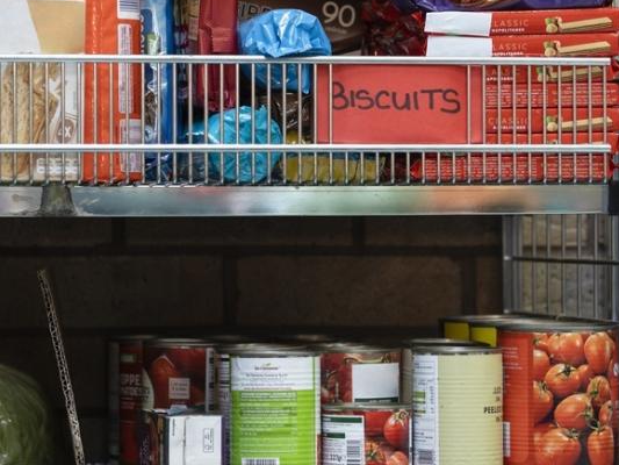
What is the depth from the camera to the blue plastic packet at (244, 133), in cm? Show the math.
Opposite edges: (244, 105), (244, 184)
Real span across the line of sight ≈ 6.4 cm
Span in pixels = 184 - 105 = 79 px
Focal length ≈ 3230 px
Distance = focal length × real span / span in pixels = 3230 × 6.4 / 79 = 261.7 cm
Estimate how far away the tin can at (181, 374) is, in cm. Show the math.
Opposite edges: (142, 373), (212, 373)
Real span across the line of sight ≈ 5.8 cm
Span in pixels = 212 - 142 = 70 px
Distance = focal length × real span / span in pixels = 3230 × 5.8 / 70 = 267.6 cm
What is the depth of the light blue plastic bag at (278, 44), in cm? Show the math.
Opposite edges: (239, 50), (332, 50)
Real span across the line of sight ≈ 7.5 cm
Span in pixels = 332 - 239 = 93 px
Distance = focal length × real span / span in pixels = 3230 × 7.5 / 93 = 260.5 cm
